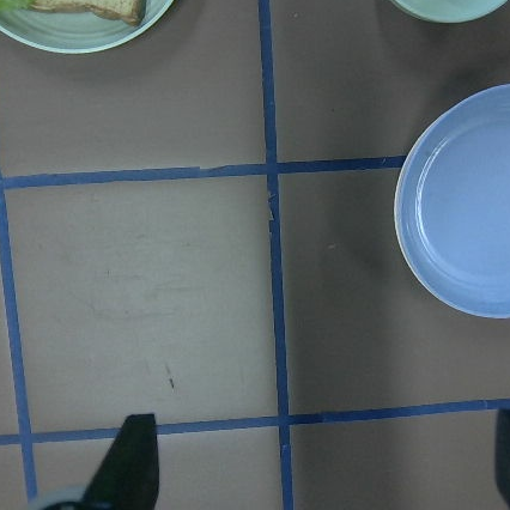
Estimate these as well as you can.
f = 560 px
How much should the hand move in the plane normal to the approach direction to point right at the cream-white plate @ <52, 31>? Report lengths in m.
Left: 0.207 meters, up: 0.184 meters.
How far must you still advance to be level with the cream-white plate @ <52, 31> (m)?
0.328 meters.
